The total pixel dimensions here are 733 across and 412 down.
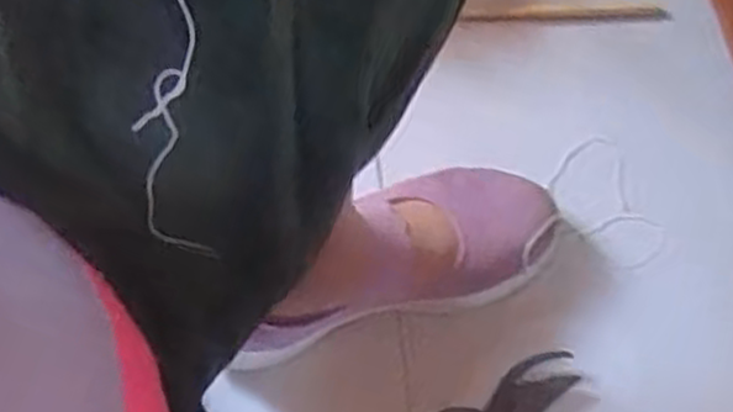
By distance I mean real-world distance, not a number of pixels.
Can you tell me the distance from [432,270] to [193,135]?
0.278m

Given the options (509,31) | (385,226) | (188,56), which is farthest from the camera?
(509,31)

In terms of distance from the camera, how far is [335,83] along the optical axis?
0.321m

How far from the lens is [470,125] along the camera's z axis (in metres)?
0.700

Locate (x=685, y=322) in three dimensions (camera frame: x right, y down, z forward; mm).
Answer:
(220, 80, 617)

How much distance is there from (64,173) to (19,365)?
7.5 centimetres

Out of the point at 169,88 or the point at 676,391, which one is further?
the point at 676,391

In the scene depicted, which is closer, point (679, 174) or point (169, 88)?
point (169, 88)

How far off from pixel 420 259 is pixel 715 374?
8.72 inches

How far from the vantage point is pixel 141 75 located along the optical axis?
0.315 meters

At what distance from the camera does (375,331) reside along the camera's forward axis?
74.6cm

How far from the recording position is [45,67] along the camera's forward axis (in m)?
0.314

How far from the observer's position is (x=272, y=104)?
320 millimetres

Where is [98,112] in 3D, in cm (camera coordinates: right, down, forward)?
(-8.9, -3.1, 32.1)

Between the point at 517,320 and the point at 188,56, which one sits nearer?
the point at 188,56

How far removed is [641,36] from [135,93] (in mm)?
490

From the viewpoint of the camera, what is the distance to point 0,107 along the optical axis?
0.318 metres

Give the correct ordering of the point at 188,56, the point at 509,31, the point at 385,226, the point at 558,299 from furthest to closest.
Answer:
1. the point at 509,31
2. the point at 558,299
3. the point at 385,226
4. the point at 188,56

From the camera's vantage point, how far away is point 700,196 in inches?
25.17

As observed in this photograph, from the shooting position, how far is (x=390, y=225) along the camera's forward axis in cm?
59.0

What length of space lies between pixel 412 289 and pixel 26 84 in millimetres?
313

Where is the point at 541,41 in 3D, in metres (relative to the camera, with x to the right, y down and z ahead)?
(0.137, -0.129, 0.723)

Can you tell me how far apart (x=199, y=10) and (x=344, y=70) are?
0.051 m
